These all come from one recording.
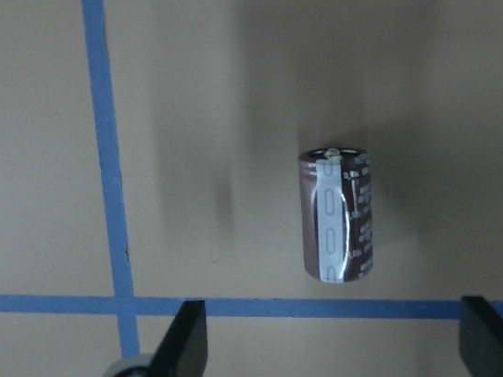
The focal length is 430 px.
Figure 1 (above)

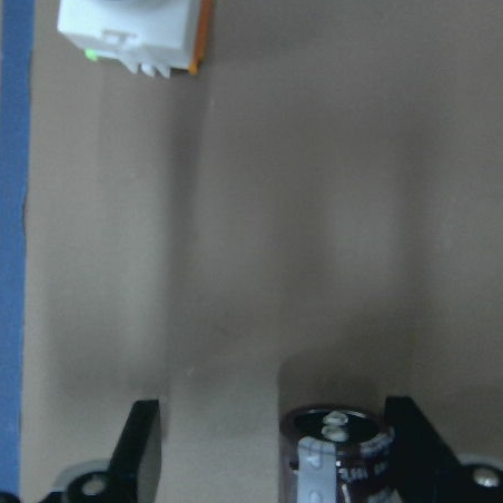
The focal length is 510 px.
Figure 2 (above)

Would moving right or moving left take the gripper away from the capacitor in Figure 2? left
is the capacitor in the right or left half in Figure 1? right
